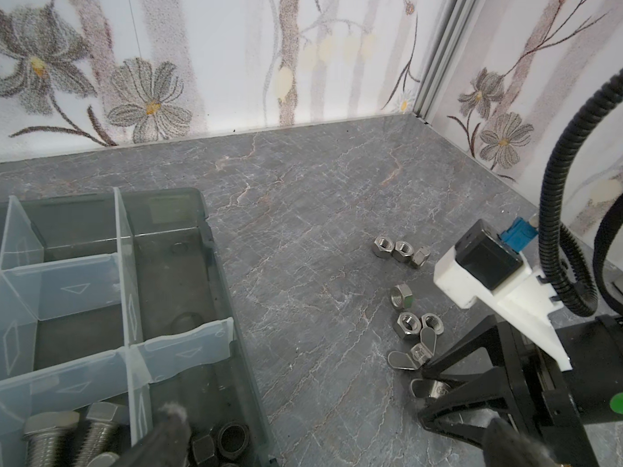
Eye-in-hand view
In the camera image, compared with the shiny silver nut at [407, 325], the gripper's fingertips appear lower.
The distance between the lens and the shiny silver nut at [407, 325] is 302 mm.
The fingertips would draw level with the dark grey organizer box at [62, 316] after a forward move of 117 mm.
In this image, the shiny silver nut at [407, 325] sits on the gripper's right.
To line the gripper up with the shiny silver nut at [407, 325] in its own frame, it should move 75 mm to the right and 105 mm down.
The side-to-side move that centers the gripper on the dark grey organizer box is 201 mm to the left.
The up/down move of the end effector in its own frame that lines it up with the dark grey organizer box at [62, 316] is 48 mm down.
